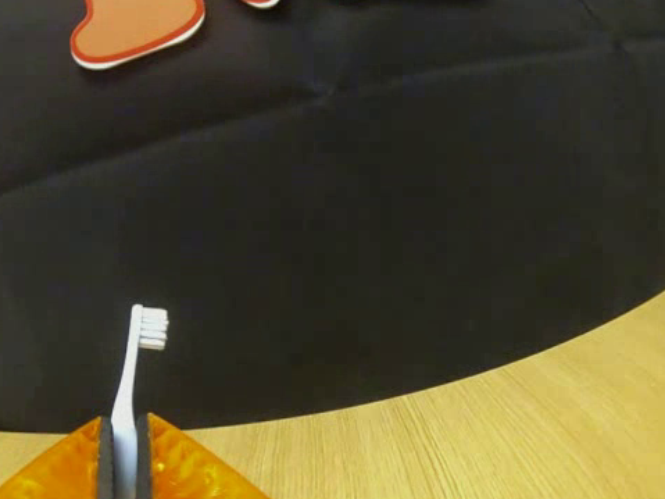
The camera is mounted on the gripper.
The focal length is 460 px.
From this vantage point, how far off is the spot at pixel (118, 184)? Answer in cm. 31.3 cm
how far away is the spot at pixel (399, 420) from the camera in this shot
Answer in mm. 358 mm
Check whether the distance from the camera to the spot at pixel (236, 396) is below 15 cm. No
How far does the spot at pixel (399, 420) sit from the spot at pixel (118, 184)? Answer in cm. 32.4 cm
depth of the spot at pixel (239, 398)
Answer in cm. 37.0 cm
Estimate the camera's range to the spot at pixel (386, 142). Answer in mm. 316 mm
